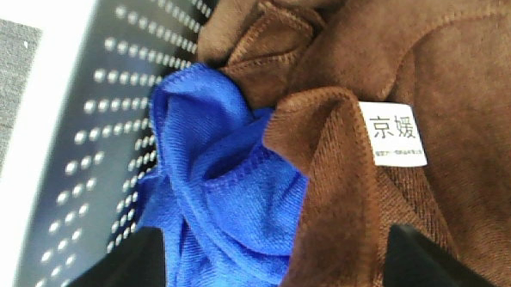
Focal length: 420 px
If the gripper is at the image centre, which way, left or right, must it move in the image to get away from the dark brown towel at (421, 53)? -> left
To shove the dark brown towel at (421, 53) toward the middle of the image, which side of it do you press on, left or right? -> right
